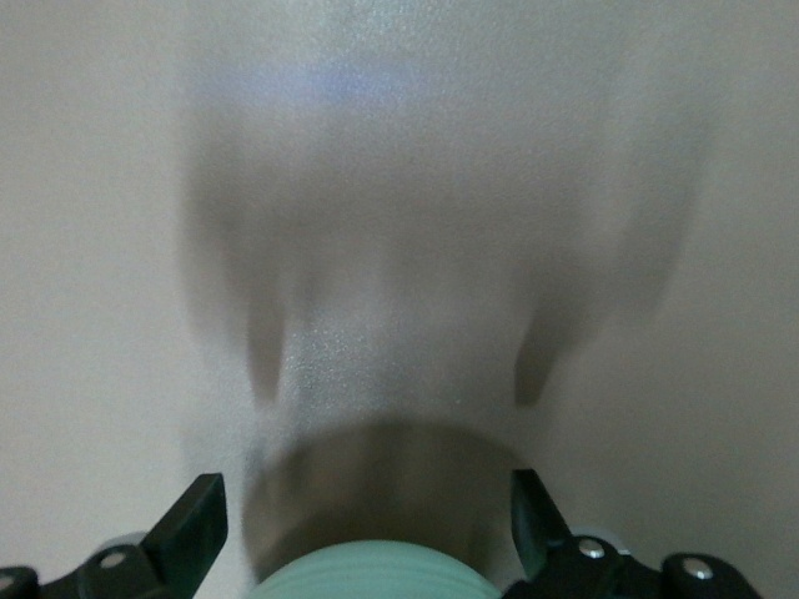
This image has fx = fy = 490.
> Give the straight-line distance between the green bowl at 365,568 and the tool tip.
3.7 cm.
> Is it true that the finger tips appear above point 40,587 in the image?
Yes.
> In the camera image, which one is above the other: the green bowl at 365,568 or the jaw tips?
The jaw tips.
